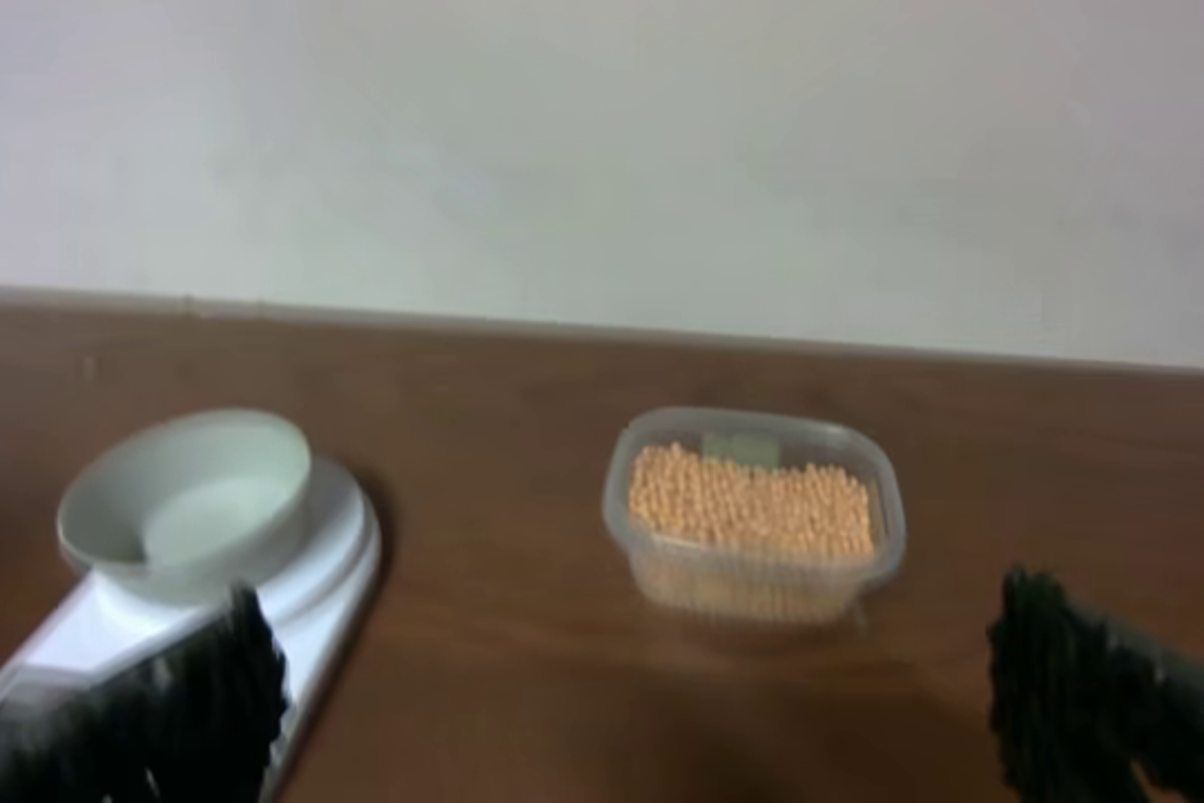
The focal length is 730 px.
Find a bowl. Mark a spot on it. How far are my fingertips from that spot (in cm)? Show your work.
Where the fingertips would meet: pixel (620, 663), depth: about 9.5 cm
Bowl: pixel (179, 509), depth: about 41.7 cm
Forward = object depth - fingertip depth = 41.7 - 9.5 = 32.2 cm
Right of the fingertips: about -25.7 cm
Down from the fingertips: about 3.0 cm
Straight-line distance = sqrt(forward^2 + right^2 + down^2) = sqrt(32.2^2 + (-25.7)^2 + 3.0^2) = 41.3 cm
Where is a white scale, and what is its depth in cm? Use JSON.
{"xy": [105, 625], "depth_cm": 37.9}
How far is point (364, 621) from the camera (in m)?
0.413
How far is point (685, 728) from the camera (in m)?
0.358
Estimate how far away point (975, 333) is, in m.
0.632
